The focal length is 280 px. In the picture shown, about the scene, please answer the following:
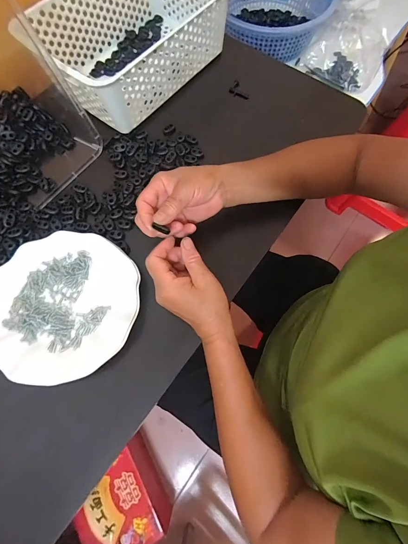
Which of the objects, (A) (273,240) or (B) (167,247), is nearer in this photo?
(B) (167,247)

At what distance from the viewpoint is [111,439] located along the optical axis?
36.6 cm

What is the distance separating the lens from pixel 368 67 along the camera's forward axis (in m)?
0.58

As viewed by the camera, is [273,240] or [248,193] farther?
[273,240]

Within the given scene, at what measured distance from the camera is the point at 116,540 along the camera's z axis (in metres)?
0.84

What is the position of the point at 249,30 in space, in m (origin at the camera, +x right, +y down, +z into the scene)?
(0.091, -0.484, 0.518)

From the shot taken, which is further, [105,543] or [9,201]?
[105,543]

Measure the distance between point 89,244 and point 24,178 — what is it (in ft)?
0.54

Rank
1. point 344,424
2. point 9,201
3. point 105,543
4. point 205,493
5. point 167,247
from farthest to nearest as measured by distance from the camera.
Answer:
point 205,493 → point 105,543 → point 9,201 → point 167,247 → point 344,424

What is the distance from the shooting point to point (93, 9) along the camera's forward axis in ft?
1.49

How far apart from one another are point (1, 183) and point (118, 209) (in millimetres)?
180

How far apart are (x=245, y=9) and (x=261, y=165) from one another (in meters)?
0.62

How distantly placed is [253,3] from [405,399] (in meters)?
0.90

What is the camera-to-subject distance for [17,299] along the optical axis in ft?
1.23

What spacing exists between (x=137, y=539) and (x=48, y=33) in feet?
3.88

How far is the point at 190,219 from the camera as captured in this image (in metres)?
0.37

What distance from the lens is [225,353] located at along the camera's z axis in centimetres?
32.2

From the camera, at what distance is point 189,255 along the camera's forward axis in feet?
1.05

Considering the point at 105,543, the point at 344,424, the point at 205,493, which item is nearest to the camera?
the point at 344,424

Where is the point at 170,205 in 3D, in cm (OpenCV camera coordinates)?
(-3.7, -7.7, 31.6)

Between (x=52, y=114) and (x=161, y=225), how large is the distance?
310 mm

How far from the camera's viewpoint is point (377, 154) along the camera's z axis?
0.32 meters

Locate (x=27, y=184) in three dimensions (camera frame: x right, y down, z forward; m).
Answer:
(-0.266, -0.135, 0.426)
